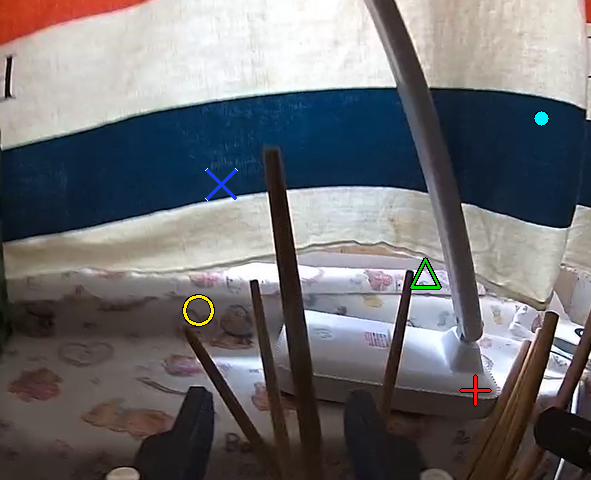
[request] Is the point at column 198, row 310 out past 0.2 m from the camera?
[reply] yes
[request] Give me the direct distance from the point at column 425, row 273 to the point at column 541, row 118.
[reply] 0.19 m
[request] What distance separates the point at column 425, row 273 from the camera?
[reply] 0.34 m
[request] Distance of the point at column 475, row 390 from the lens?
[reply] 0.20 m
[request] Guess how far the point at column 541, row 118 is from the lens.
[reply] 0.18 m
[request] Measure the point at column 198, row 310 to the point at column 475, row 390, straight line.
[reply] 0.18 m
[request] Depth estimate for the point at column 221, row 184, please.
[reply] 0.26 m
